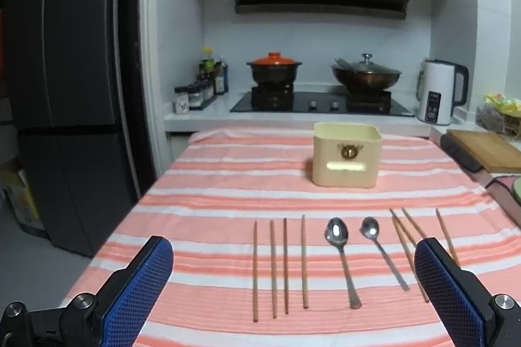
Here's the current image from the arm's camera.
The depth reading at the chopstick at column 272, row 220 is 23 inches.
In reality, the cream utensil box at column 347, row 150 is 6 inches wide.
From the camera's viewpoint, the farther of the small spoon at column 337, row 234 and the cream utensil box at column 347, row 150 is the cream utensil box.
